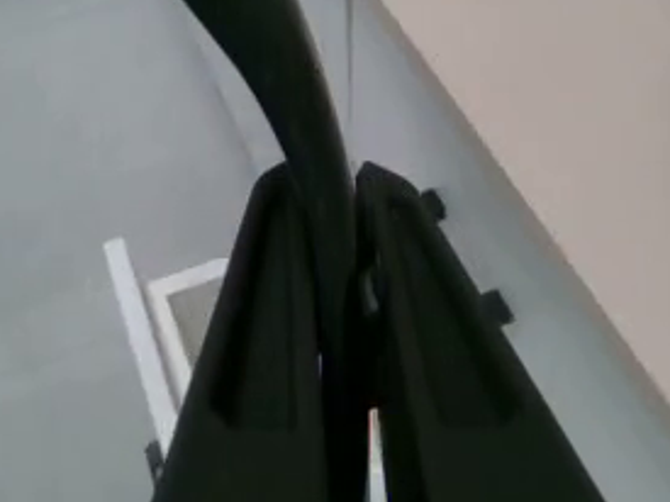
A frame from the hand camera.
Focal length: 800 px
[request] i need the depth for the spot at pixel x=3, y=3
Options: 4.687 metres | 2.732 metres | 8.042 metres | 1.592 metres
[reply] 1.592 metres
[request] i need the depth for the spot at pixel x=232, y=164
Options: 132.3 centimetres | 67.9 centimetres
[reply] 132.3 centimetres
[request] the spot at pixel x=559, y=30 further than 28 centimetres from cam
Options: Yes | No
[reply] Yes
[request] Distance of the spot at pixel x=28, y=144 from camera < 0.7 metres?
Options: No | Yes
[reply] No
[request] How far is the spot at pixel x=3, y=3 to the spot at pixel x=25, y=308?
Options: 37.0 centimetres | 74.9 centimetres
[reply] 74.9 centimetres
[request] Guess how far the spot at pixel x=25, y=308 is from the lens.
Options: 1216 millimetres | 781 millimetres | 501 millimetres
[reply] 1216 millimetres
